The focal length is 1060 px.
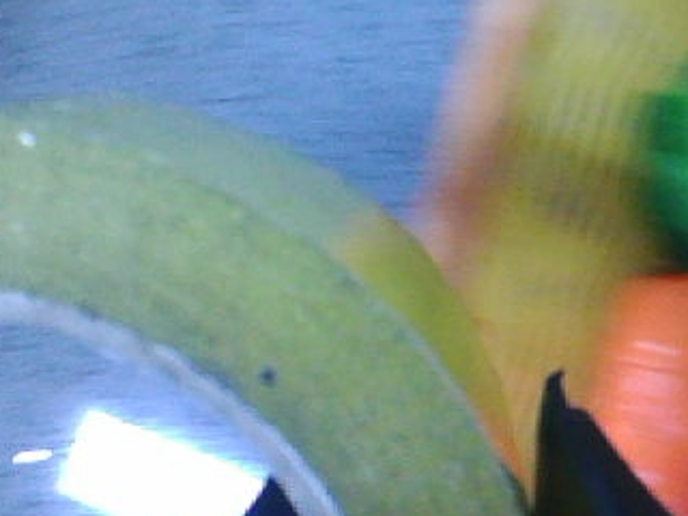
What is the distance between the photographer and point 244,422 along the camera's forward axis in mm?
89

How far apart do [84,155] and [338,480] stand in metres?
0.034

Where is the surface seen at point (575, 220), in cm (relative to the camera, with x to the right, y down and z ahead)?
(5.3, -0.9, 23.9)

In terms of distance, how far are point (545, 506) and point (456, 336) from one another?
0.019 m

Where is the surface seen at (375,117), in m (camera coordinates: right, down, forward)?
(0.009, -0.039, 0.291)

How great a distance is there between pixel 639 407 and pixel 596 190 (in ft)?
0.165

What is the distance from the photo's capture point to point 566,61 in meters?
0.227

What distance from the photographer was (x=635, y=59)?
0.782 feet

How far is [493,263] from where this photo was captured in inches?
8.88

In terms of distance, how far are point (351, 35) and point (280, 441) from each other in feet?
0.727

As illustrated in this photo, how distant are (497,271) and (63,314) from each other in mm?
148

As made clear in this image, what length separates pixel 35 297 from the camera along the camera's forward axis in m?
0.089

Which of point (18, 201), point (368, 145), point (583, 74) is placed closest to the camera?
point (18, 201)

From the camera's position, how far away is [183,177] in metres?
0.086

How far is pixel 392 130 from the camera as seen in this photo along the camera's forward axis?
28.9 cm

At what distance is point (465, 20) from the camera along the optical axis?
28.8cm

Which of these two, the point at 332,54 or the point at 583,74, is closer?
the point at 583,74

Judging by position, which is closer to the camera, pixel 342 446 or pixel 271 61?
pixel 342 446

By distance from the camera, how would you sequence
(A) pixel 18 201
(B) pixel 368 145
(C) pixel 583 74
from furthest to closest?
(B) pixel 368 145, (C) pixel 583 74, (A) pixel 18 201

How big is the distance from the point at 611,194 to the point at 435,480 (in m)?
0.166

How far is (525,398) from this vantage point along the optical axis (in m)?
0.241

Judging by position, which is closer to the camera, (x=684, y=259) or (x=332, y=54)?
(x=684, y=259)

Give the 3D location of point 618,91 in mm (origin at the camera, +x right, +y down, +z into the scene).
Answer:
(63, -38, 237)
